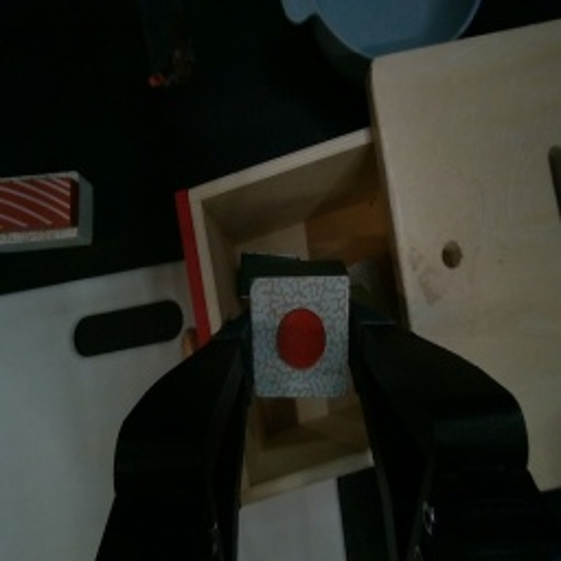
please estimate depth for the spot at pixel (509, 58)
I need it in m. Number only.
0.148
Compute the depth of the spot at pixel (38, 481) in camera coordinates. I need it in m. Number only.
0.225
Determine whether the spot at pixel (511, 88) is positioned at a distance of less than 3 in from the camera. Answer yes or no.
no
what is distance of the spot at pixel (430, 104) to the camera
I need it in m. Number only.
0.145
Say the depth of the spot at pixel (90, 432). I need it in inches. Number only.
9.0
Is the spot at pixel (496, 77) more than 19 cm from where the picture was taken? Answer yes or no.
no
